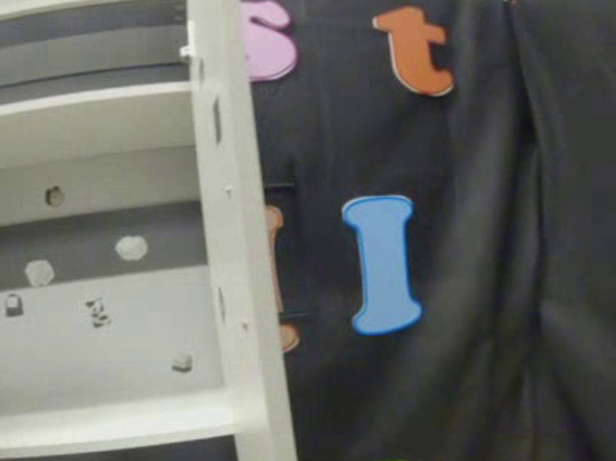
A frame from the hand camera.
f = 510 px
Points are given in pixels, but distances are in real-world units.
Tell me how far it is between pixel column 213, row 460 and pixel column 602, row 114.
118.3 cm
If I'm looking through this camera, how far away is pixel column 352, row 458?
93.1 cm
Depth comparison between pixel column 107, row 119 and pixel column 547, row 344: which is farther?
pixel column 547, row 344
Estimate how far from the lens pixel column 142, row 319 is.
76.3 cm
